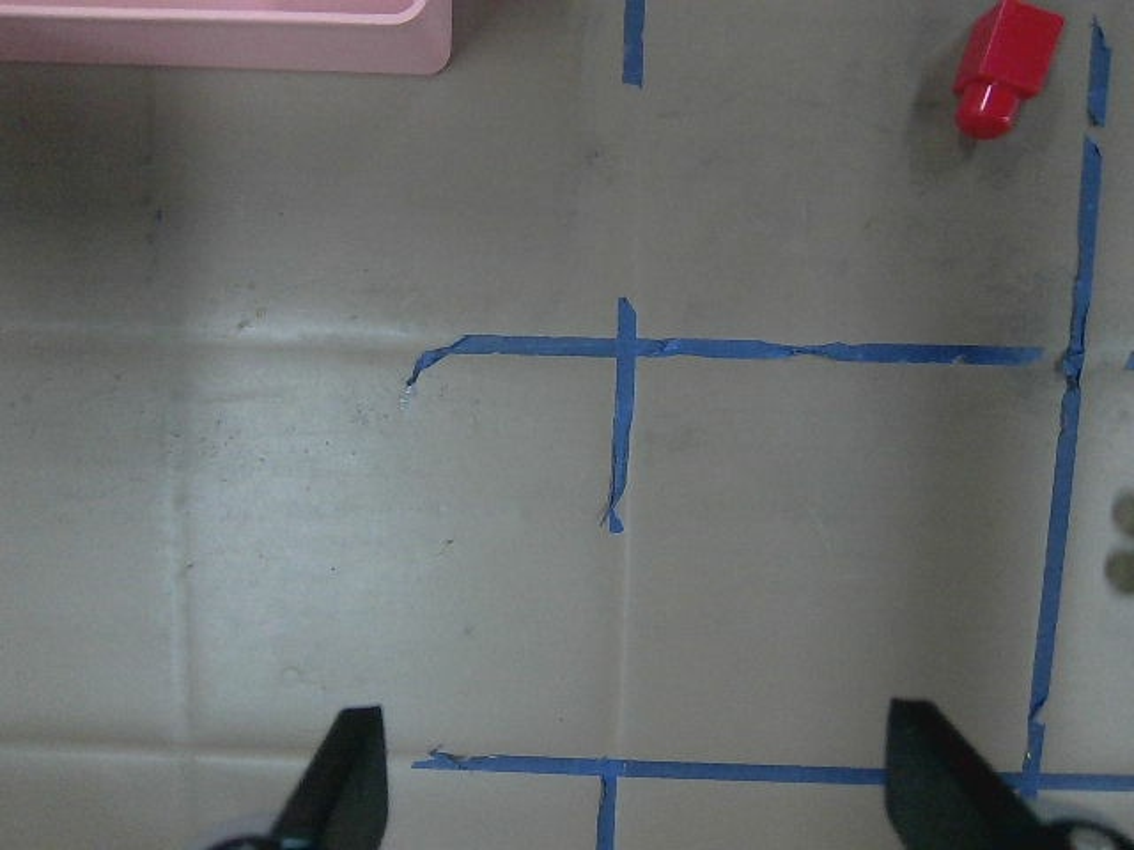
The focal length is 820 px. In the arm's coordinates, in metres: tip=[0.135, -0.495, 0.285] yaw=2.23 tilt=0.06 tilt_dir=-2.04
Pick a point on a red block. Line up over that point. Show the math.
Red block: pixel (1010, 52)
Where the gripper would land: (607, 498)
Offset right in the picture: about 0.195 m
Offset up in the picture: about 0.216 m
Picture right, in the arm's axes = (cos(yaw), sin(yaw)) = (cos(2.23), sin(2.23)) = (-0.612, 0.790)
Picture up, in the arm's axes = (-sin(yaw), cos(yaw)) = (-0.790, -0.612)
Move = offset right * picture right + offset up * picture up = 0.195 * (-0.612, 0.790) + 0.216 * (-0.790, -0.612) = (-0.290, 0.022) m
New position = tip + move = (0.135, -0.495) + (-0.290, 0.022) = (-0.155, -0.473) m
Distance to move = sqrt((-0.290)^2 + 0.022^2) = 0.291 m
Lined up before moving (within 0.02 m)? 0.291 >= 0.02, so no
